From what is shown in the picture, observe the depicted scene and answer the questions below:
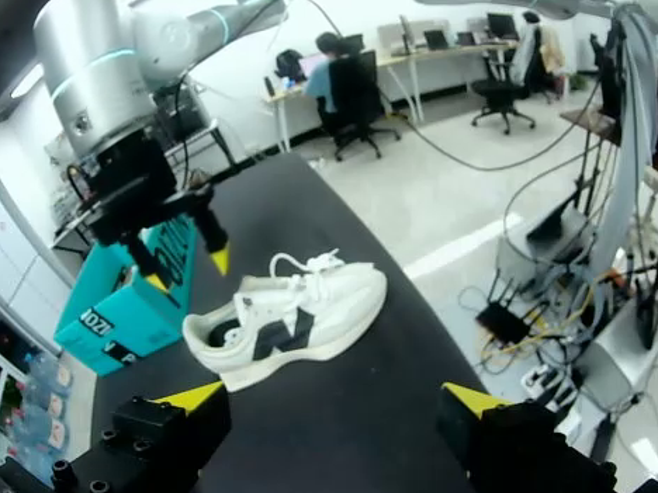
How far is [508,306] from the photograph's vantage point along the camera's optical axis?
0.983m

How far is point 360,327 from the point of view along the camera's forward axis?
1.258ft

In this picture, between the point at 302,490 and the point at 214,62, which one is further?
the point at 214,62

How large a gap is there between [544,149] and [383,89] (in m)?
2.013

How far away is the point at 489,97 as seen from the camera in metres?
2.212

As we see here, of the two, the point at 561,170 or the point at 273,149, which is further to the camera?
the point at 273,149

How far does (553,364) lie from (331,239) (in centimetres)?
88.8

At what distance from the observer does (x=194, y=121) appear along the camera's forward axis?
7.987 feet

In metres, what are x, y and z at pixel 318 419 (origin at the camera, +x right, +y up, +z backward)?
(-0.014, -0.211, -0.321)

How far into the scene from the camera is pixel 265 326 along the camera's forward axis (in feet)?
1.150

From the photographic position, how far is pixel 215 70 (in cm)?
254.7

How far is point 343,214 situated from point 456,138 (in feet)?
7.734

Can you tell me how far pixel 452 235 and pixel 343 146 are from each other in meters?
1.584

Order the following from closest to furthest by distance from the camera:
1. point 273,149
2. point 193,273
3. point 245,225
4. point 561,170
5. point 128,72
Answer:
point 128,72 < point 193,273 < point 245,225 < point 561,170 < point 273,149

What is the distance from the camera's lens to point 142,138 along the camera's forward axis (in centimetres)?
24.0

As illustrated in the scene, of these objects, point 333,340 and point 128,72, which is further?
point 333,340

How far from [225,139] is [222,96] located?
1.643 ft

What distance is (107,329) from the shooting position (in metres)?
0.425

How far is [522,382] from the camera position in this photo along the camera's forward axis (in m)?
0.755

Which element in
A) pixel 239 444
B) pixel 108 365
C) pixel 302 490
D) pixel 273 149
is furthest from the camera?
pixel 273 149

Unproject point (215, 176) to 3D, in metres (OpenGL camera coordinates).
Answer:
(-1.310, 0.836, -3.220)

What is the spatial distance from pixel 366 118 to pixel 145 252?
2405 millimetres

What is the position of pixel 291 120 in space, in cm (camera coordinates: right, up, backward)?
(-42.5, 144.9, -316.0)
